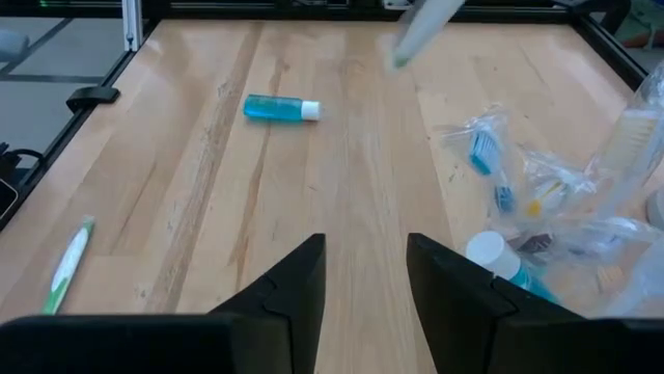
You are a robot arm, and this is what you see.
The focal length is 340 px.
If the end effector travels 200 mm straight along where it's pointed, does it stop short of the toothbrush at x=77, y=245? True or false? False
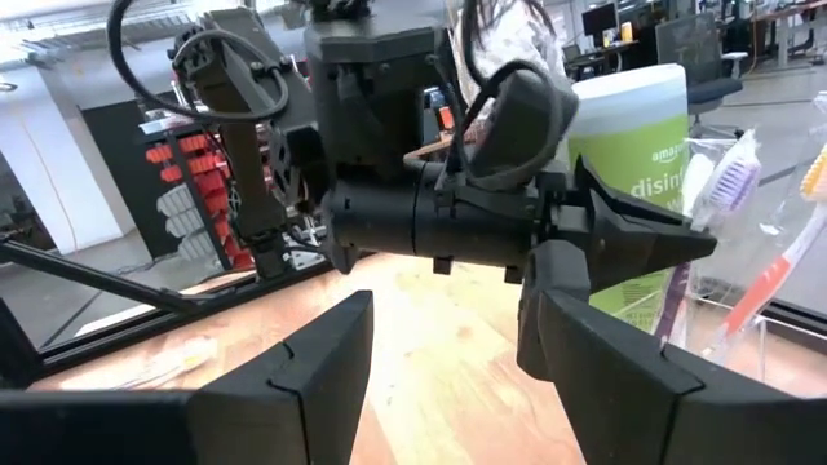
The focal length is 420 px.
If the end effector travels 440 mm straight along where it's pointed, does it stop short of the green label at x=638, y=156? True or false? False
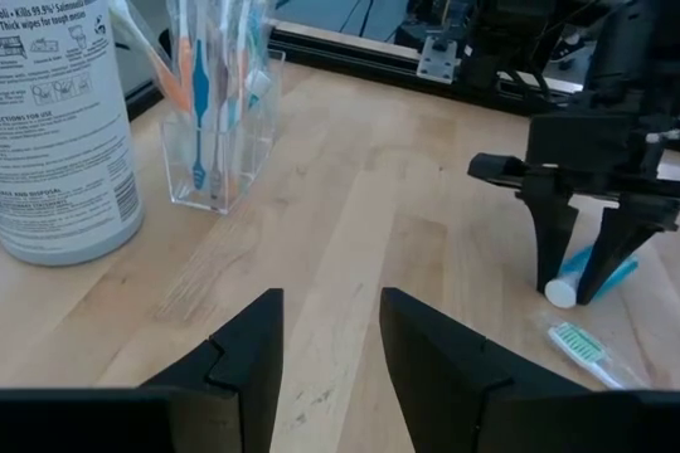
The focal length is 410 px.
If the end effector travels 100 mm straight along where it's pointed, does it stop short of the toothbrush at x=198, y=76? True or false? True
